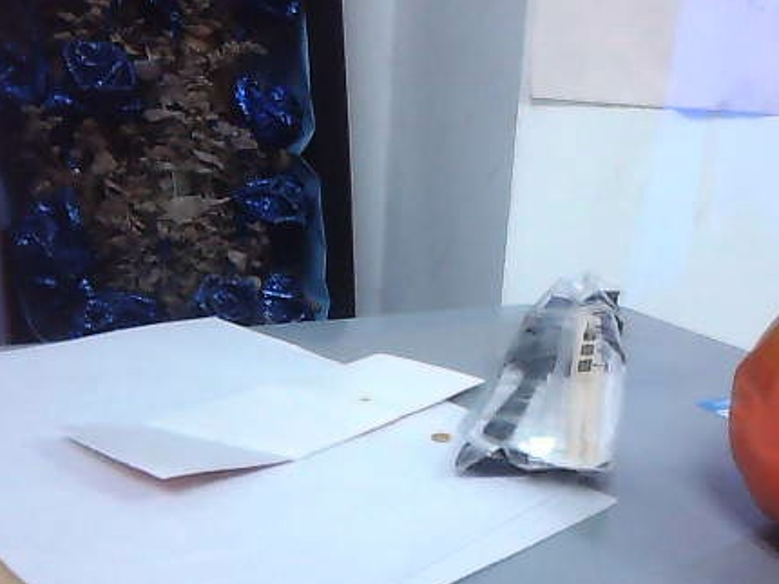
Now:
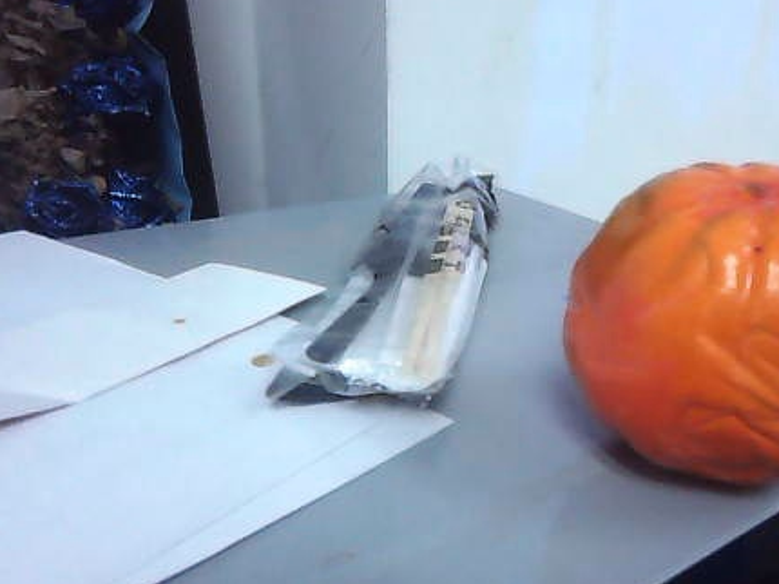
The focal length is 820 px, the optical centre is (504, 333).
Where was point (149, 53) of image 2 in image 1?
[306, 172]
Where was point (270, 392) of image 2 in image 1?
[459, 462]
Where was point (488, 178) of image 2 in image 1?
[613, 294]
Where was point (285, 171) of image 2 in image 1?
[402, 281]
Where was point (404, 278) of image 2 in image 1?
[557, 375]
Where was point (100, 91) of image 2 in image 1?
[267, 203]
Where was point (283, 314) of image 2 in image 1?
[450, 400]
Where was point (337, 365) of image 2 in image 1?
[514, 444]
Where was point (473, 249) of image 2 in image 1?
[613, 354]
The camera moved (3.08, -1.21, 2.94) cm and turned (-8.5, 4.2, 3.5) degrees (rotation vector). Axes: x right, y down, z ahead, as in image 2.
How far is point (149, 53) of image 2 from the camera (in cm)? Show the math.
Match in image 1: (306, 172)
Lens distortion: small
Without the rotation = (306, 172) rotated by (8.5, -4.2, -3.5) degrees = (217, 51)
Disparity in x = 217 - 149 = 68 px
Pixels from centre = 217 - 504 = -287 px
Depth = (focal length * move right - pixels from centre * move ahead) / disparity = (820 * 3.08 - (-287) * 2.94) / 68 = (2525.6 - (-843.78)) / 68 = 3369.38 / 68 = 49.5 cm
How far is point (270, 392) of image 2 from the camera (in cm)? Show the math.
Match in image 1: (459, 462)
Lens distortion: small
Without the rotation = (459, 462) rotated by (8.5, -4.2, -3.5) degrees = (403, 344)
Disparity in x = 403 - 270 = 133 px
Pixels from centre = 403 - 504 = -101 px
Depth = (focal length * move right - pixels from centre * move ahead) / disparity = (820 * 3.08 - (-101) * 2.94) / 133 = (2525.6 - (-296.94)) / 133 = 2822.54 / 133 = 21.2 cm
